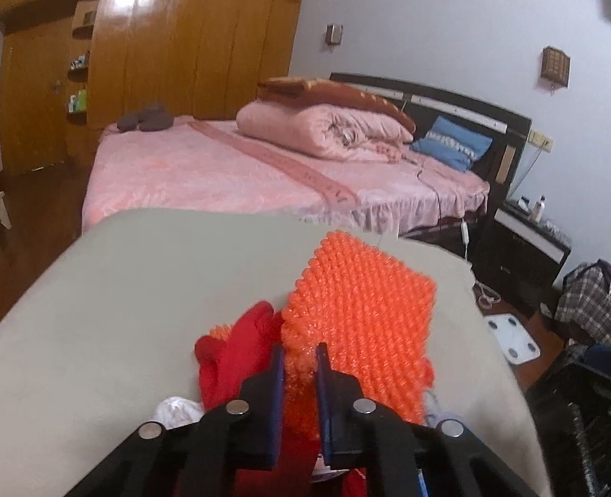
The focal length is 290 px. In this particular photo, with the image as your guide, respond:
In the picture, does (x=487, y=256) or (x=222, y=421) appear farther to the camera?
(x=487, y=256)

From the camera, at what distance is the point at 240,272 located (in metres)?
0.303

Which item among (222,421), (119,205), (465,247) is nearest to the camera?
(222,421)

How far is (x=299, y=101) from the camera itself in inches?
39.63

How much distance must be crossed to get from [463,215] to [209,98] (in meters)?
2.750

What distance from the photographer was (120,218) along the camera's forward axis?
1.191 ft

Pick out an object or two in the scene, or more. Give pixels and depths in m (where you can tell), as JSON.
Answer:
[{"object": "orange foam net", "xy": [360, 315]}, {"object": "beige table", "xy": [113, 296], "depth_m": 0.234}]

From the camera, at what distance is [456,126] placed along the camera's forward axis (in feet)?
5.205

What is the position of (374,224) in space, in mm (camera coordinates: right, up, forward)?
(227, 83, 921)

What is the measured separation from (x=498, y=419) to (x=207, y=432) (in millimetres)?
260

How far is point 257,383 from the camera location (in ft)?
0.281

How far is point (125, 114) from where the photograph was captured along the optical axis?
2.240 metres

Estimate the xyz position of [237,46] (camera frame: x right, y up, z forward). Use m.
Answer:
(-0.728, 2.277, 2.539)

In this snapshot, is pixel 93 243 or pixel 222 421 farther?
pixel 93 243

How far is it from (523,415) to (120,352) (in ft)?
1.241

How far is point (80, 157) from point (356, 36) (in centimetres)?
303.2

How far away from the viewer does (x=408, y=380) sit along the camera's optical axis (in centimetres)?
12.2

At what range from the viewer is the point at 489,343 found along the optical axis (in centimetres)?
27.3
